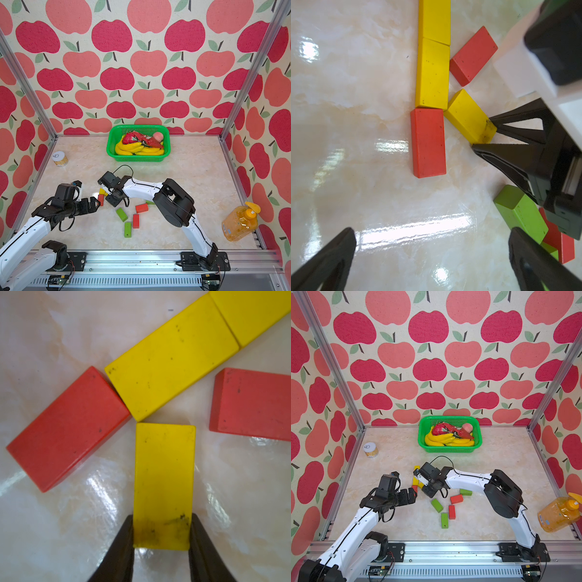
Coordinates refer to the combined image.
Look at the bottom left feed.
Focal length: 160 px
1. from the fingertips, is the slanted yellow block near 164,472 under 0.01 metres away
No.
